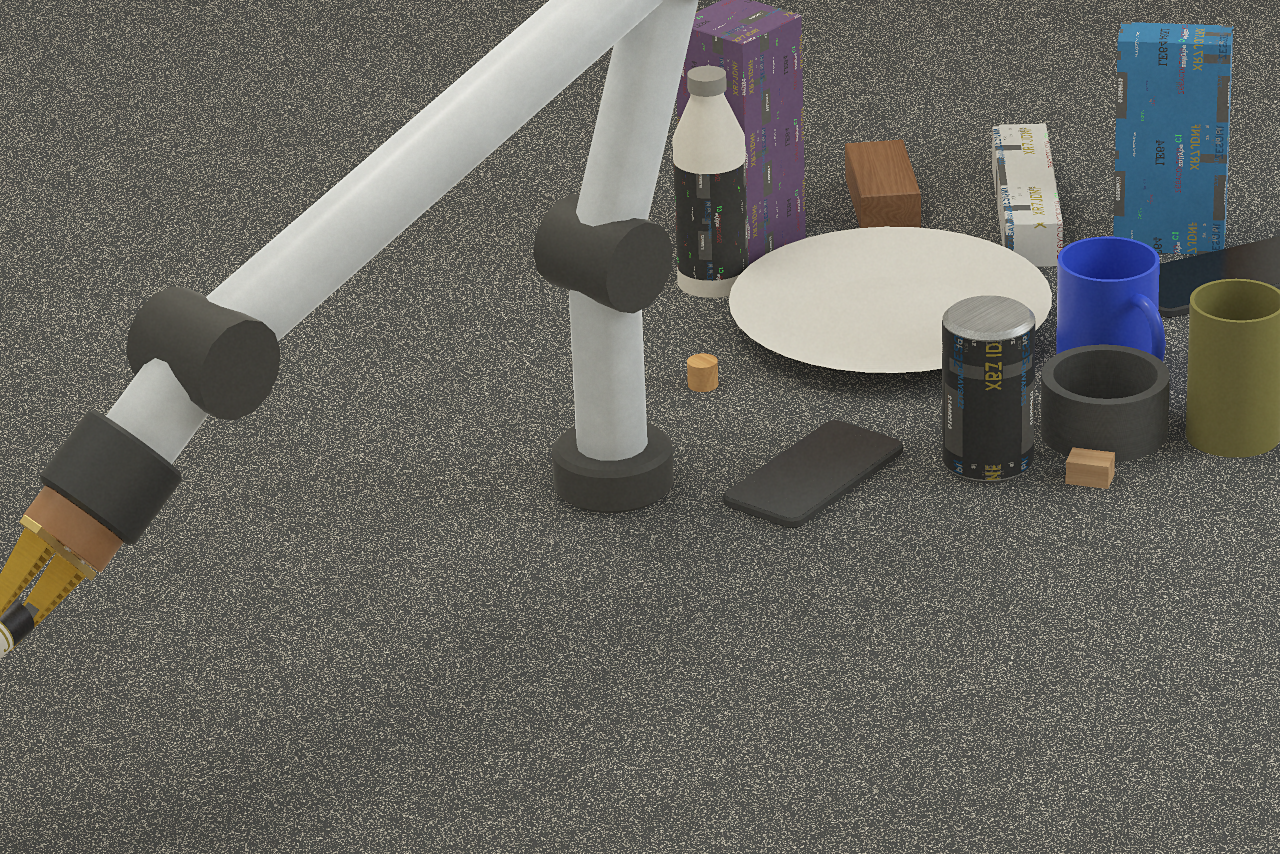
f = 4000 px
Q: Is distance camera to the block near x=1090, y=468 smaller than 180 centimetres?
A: No.
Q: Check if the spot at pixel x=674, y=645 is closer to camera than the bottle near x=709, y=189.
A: Yes.
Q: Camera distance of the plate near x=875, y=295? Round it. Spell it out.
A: Three hundred thirteen centimetres.
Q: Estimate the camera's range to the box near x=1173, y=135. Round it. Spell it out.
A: Three hundred fourteen centimetres.
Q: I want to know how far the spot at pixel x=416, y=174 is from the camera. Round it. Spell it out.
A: Two hundred fifty-nine centimetres.
